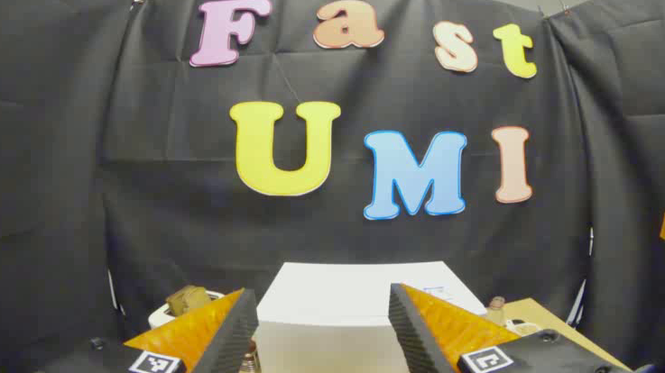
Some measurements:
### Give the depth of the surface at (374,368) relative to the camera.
50 cm

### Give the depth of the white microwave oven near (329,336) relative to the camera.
49 cm

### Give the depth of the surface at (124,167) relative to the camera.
81 cm

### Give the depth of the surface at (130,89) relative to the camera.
81 cm

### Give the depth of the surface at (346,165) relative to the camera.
96 cm

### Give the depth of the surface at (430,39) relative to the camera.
98 cm

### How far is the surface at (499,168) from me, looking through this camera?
100 cm

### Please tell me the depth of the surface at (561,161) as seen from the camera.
98 cm

